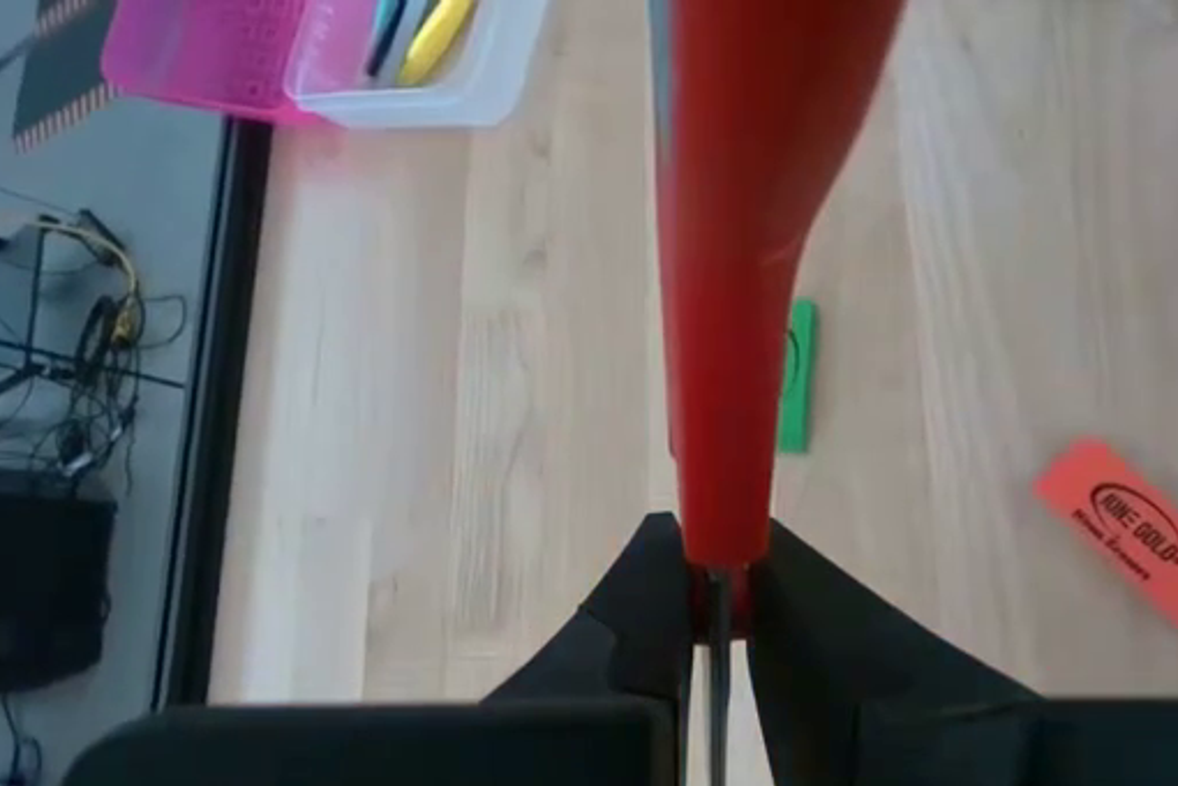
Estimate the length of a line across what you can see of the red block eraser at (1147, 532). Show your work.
True size: about 2.1 cm
Endpoints: (1116, 569), (1172, 504)
Size in pixels = sqrt((1172 - 1116)^2 + (569 - 504)^2) = 86 px
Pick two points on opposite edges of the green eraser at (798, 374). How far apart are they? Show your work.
True size: about 4.9 cm
Endpoints: (791, 452), (805, 298)
Size in pixels = sqrt((805 - 791)^2 + (452 - 298)^2) = 155 px
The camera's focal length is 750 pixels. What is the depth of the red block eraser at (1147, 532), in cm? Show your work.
Distance = focal length * true size / size in pixels = 750 * 2.1 / 86 = 18.3 cm
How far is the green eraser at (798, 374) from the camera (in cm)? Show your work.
Distance = focal length * true size / size in pixels = 750 * 4.9 / 155 = 23.7 cm
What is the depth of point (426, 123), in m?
0.357
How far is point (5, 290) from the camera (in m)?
2.447
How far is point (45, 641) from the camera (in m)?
1.901
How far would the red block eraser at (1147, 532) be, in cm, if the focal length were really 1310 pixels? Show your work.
Distance = focal length * true size / size in pixels = 1310 * 2.1 / 86 = 32.0 cm
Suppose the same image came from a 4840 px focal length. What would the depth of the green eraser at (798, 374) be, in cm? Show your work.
Distance = focal length * true size / size in pixels = 4840 * 4.9 / 155 = 153.0 cm
